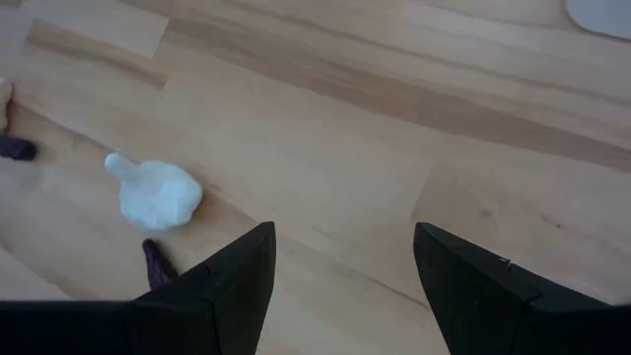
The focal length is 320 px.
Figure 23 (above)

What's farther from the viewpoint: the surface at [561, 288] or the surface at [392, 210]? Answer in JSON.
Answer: {"value": "surface at [392, 210]"}
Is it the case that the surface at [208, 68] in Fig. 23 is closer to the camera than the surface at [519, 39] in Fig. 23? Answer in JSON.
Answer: {"value": false}
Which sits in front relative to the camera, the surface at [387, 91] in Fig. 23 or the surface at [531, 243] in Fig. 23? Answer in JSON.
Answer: {"value": "surface at [531, 243] in Fig. 23"}
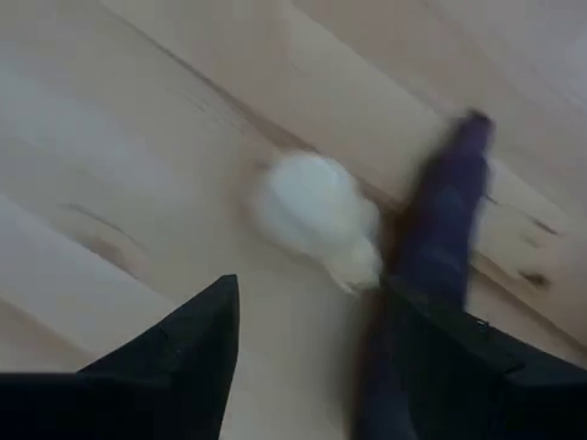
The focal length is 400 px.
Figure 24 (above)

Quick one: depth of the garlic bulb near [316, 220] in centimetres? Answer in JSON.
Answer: {"value_cm": 15.0}
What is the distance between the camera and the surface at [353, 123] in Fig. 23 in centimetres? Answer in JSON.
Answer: {"value_cm": 24.1}
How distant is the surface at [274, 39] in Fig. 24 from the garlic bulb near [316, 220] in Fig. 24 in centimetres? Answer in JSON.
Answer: {"value_cm": 8.2}
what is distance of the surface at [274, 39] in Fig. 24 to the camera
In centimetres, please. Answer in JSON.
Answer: {"value_cm": 17.0}
